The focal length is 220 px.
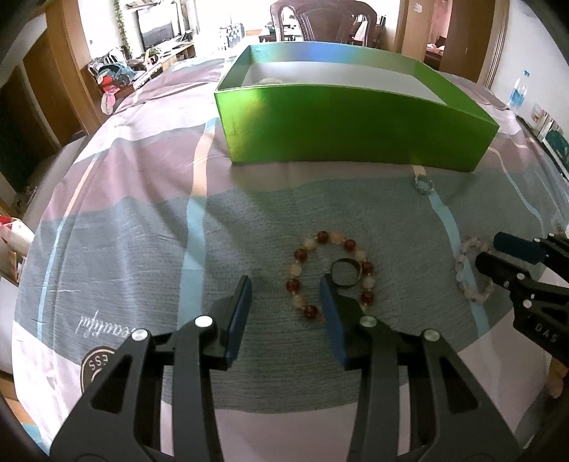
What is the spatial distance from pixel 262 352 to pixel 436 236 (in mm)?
151

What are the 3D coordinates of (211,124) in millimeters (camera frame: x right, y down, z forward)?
(-88, -121, 231)

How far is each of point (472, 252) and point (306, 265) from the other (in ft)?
0.48

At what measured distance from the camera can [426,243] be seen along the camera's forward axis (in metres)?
0.14

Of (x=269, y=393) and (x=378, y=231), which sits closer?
(x=269, y=393)

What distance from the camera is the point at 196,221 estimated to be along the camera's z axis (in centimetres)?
15.6

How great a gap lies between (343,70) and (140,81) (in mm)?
2997

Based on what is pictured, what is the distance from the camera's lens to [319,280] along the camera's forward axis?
13.0 centimetres

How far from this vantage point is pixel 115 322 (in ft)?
0.36

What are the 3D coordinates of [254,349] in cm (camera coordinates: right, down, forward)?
(-1.7, 6.9, 10.8)

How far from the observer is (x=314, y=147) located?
0.17 metres

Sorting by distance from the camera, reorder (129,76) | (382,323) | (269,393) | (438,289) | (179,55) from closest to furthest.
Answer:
(382,323) < (269,393) < (438,289) < (129,76) < (179,55)

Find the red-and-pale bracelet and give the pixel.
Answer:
[332,275]

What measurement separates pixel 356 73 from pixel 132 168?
0.34 meters

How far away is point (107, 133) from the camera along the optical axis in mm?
267

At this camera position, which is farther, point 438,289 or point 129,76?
point 129,76

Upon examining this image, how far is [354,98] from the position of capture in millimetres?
132

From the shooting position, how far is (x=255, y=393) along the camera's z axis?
0.09 m
